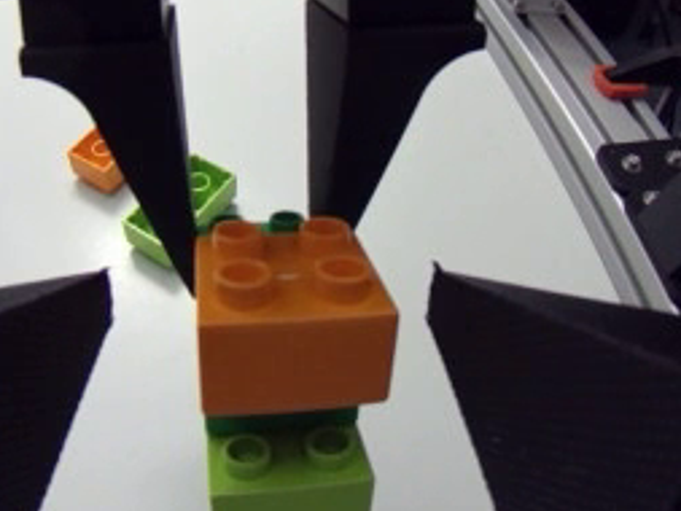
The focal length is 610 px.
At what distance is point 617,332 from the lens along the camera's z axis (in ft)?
0.23

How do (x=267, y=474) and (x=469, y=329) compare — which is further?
(x=267, y=474)

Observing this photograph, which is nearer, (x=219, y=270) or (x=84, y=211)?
(x=219, y=270)

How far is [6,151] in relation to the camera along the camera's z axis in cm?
35.5

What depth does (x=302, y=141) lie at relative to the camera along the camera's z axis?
39.0 centimetres

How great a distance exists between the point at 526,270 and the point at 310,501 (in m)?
0.25

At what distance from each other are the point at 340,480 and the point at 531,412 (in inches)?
2.43

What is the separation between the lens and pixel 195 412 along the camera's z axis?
0.28 metres

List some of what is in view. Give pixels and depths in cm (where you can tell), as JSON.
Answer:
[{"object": "small orange brick", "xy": [98, 157]}, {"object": "light green brick", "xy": [294, 480], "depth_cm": 13.4}]

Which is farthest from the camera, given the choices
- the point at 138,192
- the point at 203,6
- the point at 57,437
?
the point at 203,6

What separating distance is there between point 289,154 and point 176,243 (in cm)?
24.6

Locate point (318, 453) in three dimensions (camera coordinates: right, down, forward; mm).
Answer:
(-4, 46, 137)

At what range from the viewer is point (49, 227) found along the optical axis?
32.7 cm

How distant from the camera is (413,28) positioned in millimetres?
118

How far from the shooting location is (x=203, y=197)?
332mm

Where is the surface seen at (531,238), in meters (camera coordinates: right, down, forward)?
(0.117, -0.007, 0.365)

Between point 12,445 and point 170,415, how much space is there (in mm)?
205

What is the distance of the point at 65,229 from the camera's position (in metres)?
0.33
